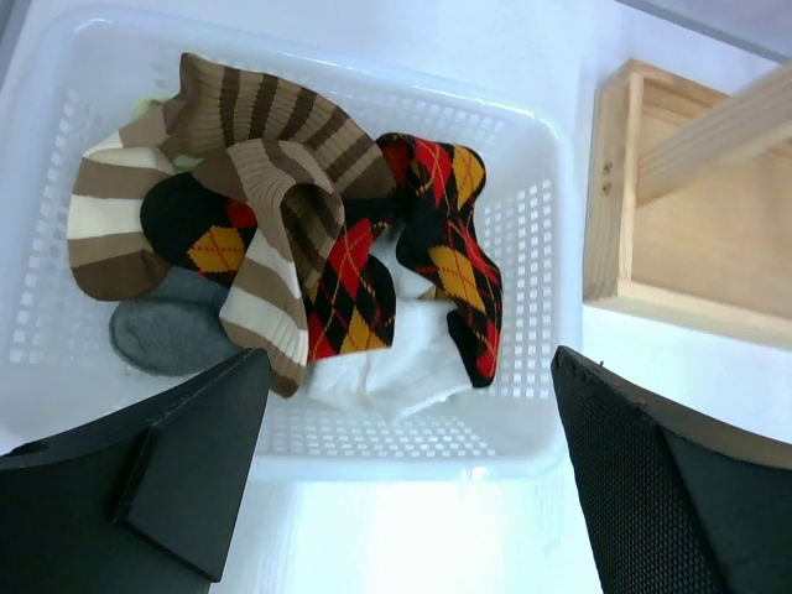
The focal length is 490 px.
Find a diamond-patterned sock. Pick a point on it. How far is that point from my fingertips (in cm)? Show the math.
Where the fingertips would meet: at (405, 360), depth ~ 14.9 cm
Diamond-patterned sock: at (350, 306), depth ~ 30.1 cm
Forward = object depth - fingertip depth = 30.1 - 14.9 = 15.2 cm
Right of the fingertips ~ -3.3 cm
Down from the fingertips ~ -1.4 cm
Straight-line distance = sqrt(forward**2 + right**2 + down**2) = sqrt(15.2**2 + (-3.3)**2 + (-1.4)**2) = 15.6 cm
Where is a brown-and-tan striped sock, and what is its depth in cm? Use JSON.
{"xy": [276, 176], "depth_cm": 26.8}
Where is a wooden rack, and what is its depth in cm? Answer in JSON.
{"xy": [688, 228], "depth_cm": 50.3}
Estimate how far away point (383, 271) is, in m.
0.306
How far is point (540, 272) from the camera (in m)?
0.356
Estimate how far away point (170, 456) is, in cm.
9.1
